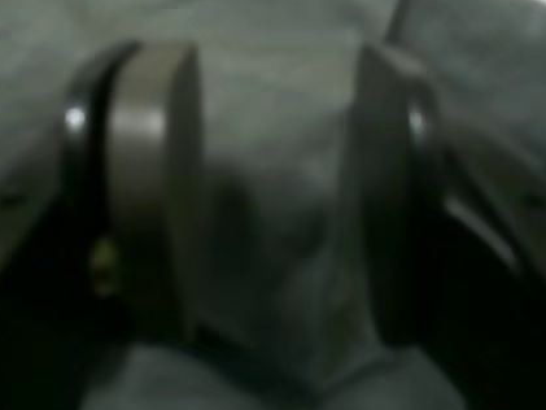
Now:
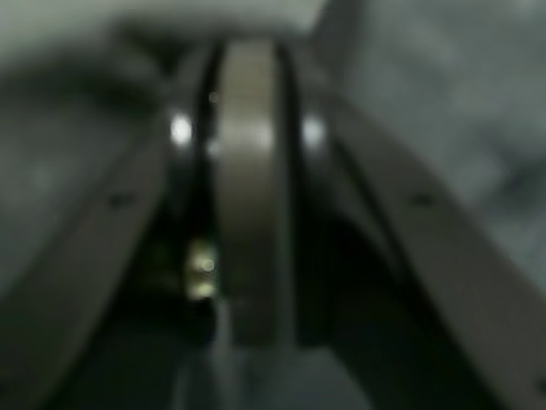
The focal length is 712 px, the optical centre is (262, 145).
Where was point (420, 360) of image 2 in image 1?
on the gripper
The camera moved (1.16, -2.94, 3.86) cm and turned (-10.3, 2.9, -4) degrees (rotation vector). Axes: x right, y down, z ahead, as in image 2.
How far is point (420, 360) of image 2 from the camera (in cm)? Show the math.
In image 1: it moves with the camera, so can't triangulate
Depth by eye ≈ 7.0 cm
